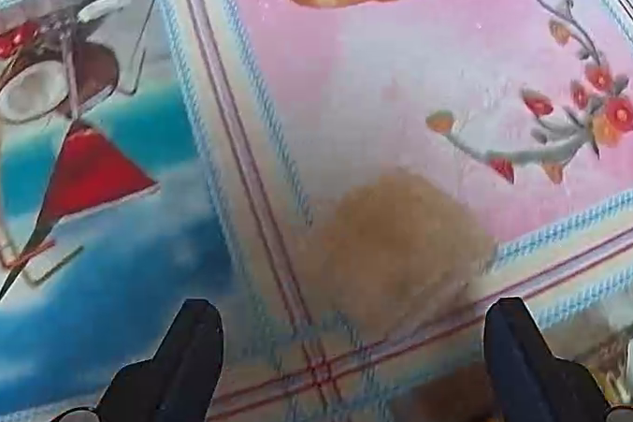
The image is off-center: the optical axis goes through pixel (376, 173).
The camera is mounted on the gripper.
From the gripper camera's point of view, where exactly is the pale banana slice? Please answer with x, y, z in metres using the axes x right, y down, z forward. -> 0.012, 0.019, 0.140
